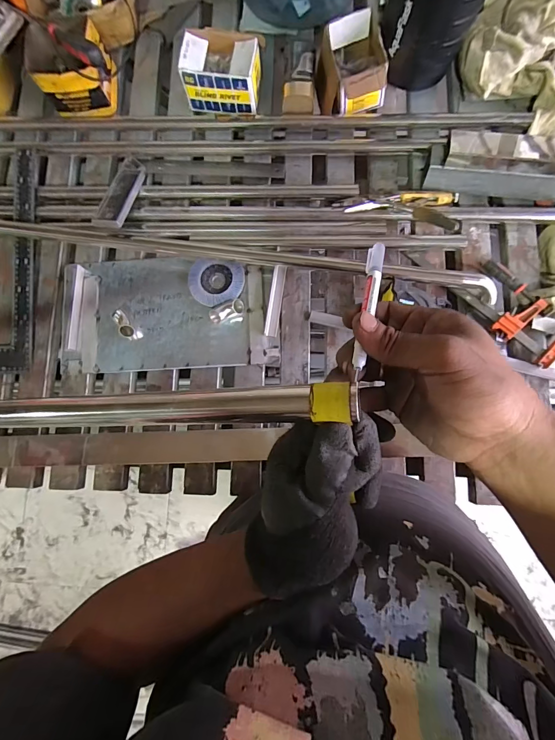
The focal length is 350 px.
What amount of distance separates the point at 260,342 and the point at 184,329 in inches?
5.35

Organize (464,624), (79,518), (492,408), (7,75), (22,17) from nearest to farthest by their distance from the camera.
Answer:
(492,408), (464,624), (22,17), (7,75), (79,518)

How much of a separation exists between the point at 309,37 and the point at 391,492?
808 millimetres

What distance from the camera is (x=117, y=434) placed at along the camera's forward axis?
575 mm

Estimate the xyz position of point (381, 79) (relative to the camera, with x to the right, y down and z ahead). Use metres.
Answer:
(0.174, -0.488, 0.586)

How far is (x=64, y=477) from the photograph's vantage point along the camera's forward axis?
0.570 metres

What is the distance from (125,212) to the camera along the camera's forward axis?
21.86 inches

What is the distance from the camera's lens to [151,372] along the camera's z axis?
600 mm

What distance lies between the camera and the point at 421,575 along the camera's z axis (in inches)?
10.47

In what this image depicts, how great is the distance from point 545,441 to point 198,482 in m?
0.476

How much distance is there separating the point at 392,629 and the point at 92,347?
0.584m

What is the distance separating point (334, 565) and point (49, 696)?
0.781 ft

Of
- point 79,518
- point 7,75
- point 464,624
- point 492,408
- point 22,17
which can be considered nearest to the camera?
point 492,408

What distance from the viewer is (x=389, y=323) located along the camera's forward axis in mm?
286

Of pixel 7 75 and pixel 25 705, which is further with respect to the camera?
pixel 7 75

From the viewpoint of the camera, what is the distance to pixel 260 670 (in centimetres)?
23.7

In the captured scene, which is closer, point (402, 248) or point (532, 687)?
point (532, 687)

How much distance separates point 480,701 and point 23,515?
173.0 centimetres

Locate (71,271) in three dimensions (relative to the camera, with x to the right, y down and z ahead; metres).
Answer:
(-0.364, -0.174, 0.616)

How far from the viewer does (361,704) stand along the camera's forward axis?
0.210 m

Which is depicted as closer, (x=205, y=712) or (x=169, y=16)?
(x=205, y=712)

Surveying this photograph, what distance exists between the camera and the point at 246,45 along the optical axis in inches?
22.68

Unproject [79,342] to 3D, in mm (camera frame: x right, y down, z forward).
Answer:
(-342, -48, 602)
